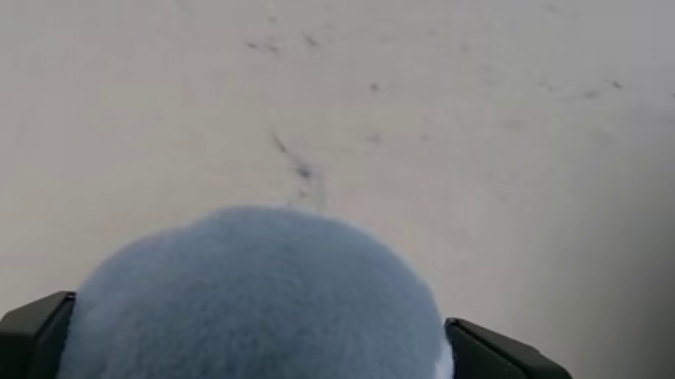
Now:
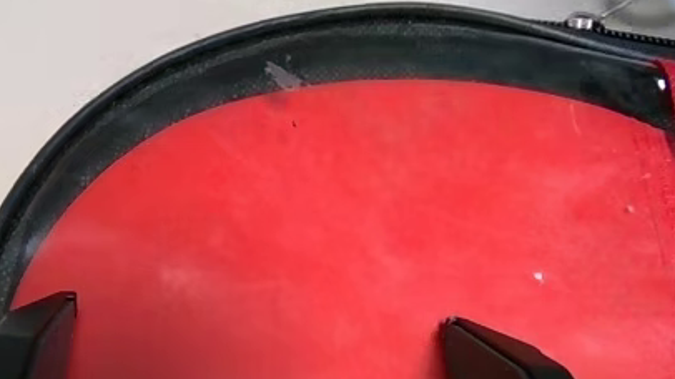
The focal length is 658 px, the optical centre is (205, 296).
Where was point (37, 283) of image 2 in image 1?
out of view
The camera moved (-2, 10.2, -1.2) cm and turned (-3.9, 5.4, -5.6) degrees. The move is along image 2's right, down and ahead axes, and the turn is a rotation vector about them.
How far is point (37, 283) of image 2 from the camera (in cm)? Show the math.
Match in image 1: out of view, so can't triangulate
Depth by eye ≈ 13.0 cm
